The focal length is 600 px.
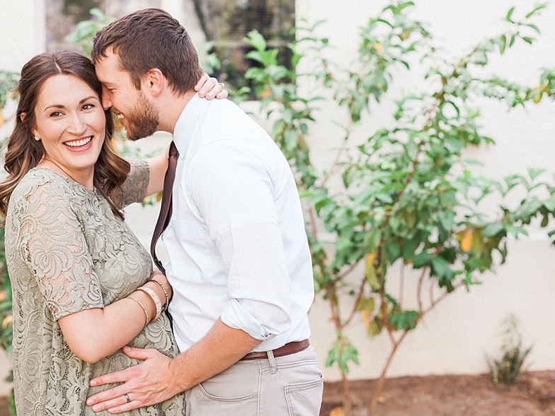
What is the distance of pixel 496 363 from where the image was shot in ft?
15.1

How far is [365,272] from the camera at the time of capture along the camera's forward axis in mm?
3665

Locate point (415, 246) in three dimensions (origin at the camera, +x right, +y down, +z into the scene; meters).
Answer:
(0.80, 0.23, 3.55)

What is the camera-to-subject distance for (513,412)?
165 inches

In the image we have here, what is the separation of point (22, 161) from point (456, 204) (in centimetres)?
227

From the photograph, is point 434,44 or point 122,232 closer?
point 122,232

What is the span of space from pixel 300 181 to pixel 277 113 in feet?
2.05

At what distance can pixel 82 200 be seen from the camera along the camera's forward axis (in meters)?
1.84

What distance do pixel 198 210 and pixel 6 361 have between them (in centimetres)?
316

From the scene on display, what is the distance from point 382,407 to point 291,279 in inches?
112

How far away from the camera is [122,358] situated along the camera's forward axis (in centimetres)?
179

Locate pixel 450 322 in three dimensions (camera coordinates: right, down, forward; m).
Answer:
(1.32, 0.87, 4.68)

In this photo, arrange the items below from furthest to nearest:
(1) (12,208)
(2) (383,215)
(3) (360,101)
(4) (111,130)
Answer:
(3) (360,101) → (2) (383,215) → (4) (111,130) → (1) (12,208)

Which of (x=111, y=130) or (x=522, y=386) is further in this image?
(x=522, y=386)

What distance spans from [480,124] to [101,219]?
3401 mm

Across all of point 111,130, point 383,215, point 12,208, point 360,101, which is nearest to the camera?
point 12,208

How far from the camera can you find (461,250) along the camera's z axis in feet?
12.8

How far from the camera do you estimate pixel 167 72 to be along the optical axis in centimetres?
184

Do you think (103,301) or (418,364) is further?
(418,364)

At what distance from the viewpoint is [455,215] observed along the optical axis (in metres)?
3.43

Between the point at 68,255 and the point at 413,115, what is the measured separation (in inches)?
129

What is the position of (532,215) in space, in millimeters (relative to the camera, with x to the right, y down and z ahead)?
(1407, 43, 3399)

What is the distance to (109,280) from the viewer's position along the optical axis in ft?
5.87
